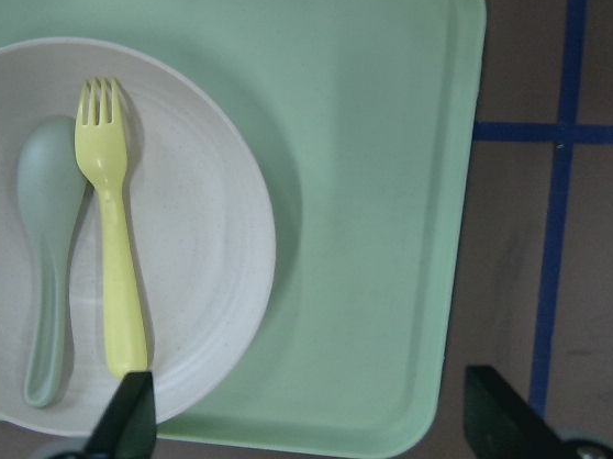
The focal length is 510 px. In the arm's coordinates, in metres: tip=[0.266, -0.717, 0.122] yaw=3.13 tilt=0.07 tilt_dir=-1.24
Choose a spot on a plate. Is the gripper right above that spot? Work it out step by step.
Plate: pixel (201, 214)
Spot straight below the gripper: (297, 294)
Offset right in the image ≈ -0.051 m
Offset up in the image ≈ 0.044 m
Image right, in the arm's axes = (cos(yaw), sin(yaw)) = (cos(3.13), sin(3.13)) = (-1.000, 0.012)
Image up, in the arm's axes = (-sin(yaw), cos(yaw)) = (-0.012, -1.000)
Move = offset right × image right + offset up × image up = -0.051 × (-1.000, 0.012) + 0.044 × (-0.012, -1.000) = (0.050, -0.045) m
New position = tip + move = (0.266, -0.717) + (0.050, -0.045) = (0.316, -0.762) m
Distance to move = √(0.050² + (-0.045)²) = 0.067 m
Lined up (within 0.02 m)? 0.067 ≥ 0.02, so no
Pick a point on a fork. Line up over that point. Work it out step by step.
Fork: pixel (101, 145)
Spot straight below the gripper: (297, 294)
Offset right in the image ≈ -0.096 m
Offset up in the image ≈ 0.082 m
Image right, in the arm's axes = (cos(yaw), sin(yaw)) = (cos(3.13), sin(3.13)) = (-1.000, 0.012)
Image up, in the arm's axes = (-sin(yaw), cos(yaw)) = (-0.012, -1.000)
Move = offset right × image right + offset up × image up = -0.096 × (-1.000, 0.012) + 0.082 × (-0.012, -1.000) = (0.095, -0.083) m
New position = tip + move = (0.266, -0.717) + (0.095, -0.083) = (0.361, -0.800) m
Distance to move = √(0.095² + (-0.083)²) = 0.126 m
Lined up to begin with (within 0.02 m)? 0.126 ≥ 0.02, so no
